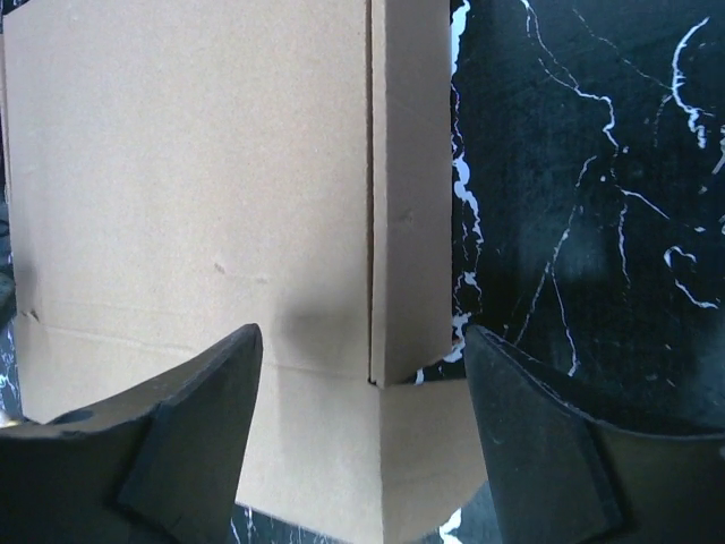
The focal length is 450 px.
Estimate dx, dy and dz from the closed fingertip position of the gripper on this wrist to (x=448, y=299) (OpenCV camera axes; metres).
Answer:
(0.035, -0.010, 0.033)

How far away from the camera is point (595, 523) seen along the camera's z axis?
0.068 metres

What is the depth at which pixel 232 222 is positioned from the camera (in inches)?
6.59

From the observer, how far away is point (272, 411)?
16.2 cm

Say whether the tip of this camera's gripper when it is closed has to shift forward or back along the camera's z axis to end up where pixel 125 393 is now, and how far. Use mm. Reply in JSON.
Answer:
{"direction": "back", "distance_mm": 59}

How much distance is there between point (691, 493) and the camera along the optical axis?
0.167 ft

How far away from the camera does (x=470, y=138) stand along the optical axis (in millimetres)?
181

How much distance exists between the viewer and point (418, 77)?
15.4cm

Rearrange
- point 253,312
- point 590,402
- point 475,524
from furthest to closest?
point 475,524
point 253,312
point 590,402

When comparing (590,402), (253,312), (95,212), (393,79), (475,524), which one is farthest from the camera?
(95,212)

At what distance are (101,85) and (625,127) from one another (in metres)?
0.227

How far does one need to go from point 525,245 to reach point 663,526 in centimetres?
12.7

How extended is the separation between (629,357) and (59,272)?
0.274 metres

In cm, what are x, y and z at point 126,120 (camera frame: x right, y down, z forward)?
(-10.9, -7.1, 20.0)

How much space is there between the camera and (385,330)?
0.137 metres

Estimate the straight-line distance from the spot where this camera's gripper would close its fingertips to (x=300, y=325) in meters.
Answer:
0.022

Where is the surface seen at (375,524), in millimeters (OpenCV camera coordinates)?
(3, 80, 142)

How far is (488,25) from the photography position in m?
0.175

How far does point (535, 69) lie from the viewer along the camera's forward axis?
0.167m

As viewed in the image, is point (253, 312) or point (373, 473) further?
point (253, 312)

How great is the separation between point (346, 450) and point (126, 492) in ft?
0.289

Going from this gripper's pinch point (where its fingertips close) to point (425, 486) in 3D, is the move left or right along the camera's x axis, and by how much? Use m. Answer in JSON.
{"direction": "right", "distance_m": 0.022}

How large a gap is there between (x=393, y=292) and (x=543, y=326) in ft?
0.224

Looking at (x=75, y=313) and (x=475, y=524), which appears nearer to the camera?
(x=475, y=524)

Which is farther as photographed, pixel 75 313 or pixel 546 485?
pixel 75 313

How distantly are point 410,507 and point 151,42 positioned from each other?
21.2 cm

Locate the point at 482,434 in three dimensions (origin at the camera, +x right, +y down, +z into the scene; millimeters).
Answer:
(33, 46, 129)
